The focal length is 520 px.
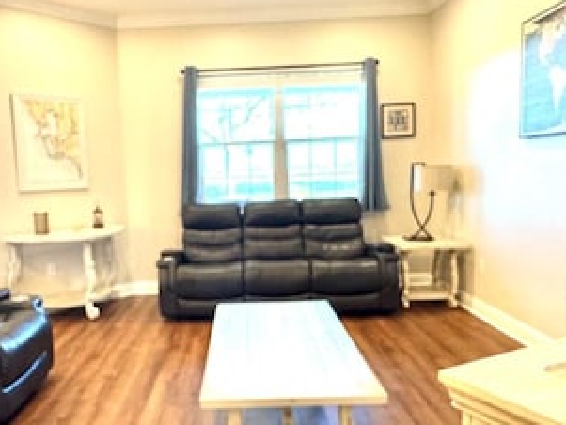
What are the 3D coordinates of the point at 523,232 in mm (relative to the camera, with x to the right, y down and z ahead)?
(1601, 141, 3686)

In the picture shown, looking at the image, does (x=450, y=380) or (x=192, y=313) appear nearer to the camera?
(x=450, y=380)

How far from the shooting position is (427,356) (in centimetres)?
348

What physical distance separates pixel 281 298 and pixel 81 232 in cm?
185

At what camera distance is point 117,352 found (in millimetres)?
3560

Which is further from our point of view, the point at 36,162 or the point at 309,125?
the point at 309,125

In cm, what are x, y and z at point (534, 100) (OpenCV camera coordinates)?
(155, -69, 344)

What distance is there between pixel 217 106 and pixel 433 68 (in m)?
2.14

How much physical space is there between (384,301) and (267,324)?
73.8 inches

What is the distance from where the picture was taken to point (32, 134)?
14.6 ft

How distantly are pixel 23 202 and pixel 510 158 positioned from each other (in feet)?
13.1

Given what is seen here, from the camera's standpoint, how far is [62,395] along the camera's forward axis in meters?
2.83

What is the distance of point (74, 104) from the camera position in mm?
4716

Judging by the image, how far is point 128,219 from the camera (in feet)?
17.0

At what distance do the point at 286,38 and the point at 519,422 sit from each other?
4.84 metres

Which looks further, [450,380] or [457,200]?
[457,200]

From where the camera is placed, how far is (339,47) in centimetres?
522

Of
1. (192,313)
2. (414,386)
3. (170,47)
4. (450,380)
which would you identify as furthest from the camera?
(170,47)

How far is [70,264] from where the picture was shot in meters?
4.70

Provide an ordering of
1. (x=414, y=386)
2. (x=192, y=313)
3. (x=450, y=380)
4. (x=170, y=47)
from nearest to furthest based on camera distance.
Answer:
(x=450, y=380)
(x=414, y=386)
(x=192, y=313)
(x=170, y=47)

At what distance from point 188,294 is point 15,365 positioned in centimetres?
190

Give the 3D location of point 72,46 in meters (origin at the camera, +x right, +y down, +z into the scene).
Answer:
(-2.00, -1.56, 4.71)

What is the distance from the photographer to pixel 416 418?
8.62ft
